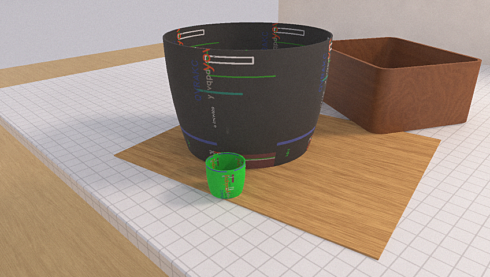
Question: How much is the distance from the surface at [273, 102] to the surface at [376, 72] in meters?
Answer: 0.237 m

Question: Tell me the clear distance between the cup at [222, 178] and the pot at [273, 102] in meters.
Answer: 0.023 m

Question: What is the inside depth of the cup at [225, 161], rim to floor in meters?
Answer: 0.041 m

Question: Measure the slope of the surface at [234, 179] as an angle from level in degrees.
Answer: 88°

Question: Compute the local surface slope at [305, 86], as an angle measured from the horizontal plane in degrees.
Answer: 85°

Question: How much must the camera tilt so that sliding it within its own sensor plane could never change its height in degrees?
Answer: 65°

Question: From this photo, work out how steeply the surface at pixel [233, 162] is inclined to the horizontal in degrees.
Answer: 88°

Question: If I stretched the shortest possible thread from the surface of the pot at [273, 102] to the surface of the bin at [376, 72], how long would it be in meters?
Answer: 0.090 m

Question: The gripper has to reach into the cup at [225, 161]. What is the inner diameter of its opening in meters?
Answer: 0.049 m

